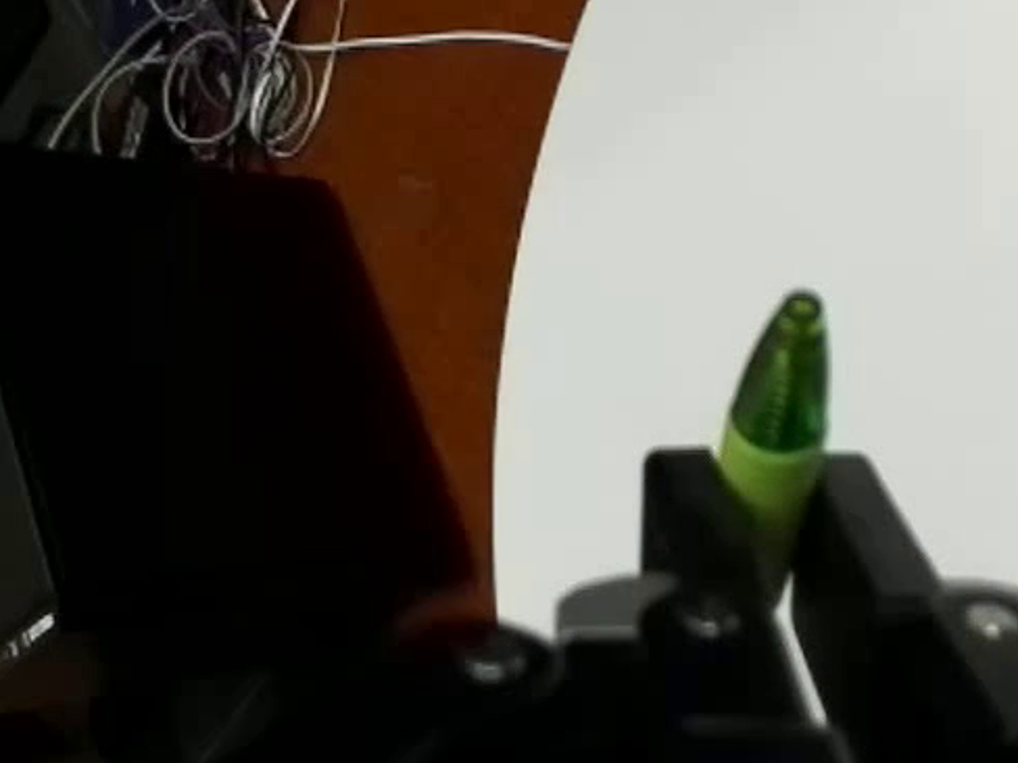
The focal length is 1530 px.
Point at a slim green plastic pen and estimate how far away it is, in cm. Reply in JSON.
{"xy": [785, 388], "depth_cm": 15.6}
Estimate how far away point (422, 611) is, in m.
1.474
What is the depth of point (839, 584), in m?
0.149
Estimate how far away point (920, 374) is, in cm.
34.0
